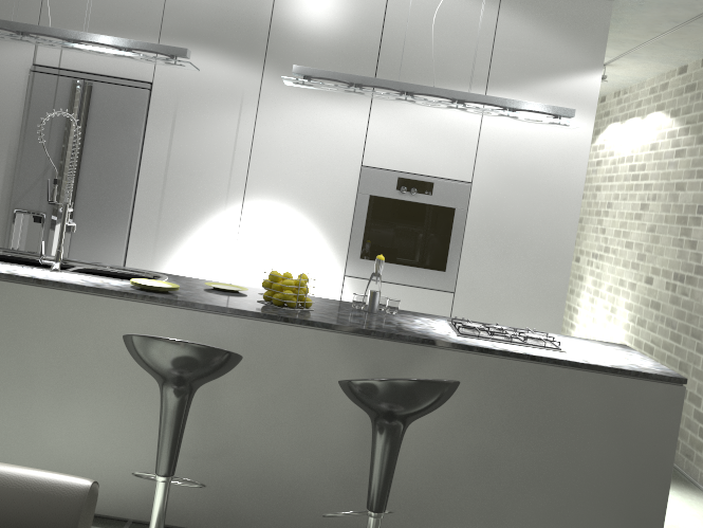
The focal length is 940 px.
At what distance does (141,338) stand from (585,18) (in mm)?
3724

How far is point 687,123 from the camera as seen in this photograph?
24.1 feet

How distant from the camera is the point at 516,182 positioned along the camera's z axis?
5860 mm

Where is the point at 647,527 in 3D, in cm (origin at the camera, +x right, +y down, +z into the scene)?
(127, 112, 408)

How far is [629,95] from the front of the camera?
357 inches

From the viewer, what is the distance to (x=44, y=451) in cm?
405

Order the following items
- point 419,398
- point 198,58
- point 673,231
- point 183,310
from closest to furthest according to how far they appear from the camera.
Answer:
1. point 419,398
2. point 183,310
3. point 198,58
4. point 673,231

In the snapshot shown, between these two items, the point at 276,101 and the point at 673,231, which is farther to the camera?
the point at 673,231

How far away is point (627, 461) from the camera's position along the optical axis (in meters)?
4.06

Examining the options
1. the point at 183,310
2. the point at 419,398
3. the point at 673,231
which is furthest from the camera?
the point at 673,231

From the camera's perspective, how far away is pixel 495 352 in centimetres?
402

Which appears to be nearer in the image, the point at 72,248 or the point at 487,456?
the point at 487,456

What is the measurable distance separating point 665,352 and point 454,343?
370cm

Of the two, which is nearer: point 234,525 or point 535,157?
point 234,525

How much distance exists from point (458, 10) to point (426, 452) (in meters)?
2.97

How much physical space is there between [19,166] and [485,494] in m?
3.54

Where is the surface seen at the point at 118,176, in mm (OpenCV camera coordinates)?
(-1449, -547, 5817)

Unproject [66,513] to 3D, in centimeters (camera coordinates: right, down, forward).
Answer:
(-71, 62, 237)

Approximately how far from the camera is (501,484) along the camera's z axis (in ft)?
13.3

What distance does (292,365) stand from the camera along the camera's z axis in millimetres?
4028

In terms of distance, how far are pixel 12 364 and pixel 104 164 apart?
2.07 metres

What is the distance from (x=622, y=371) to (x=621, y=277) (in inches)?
185

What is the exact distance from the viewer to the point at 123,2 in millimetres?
5775
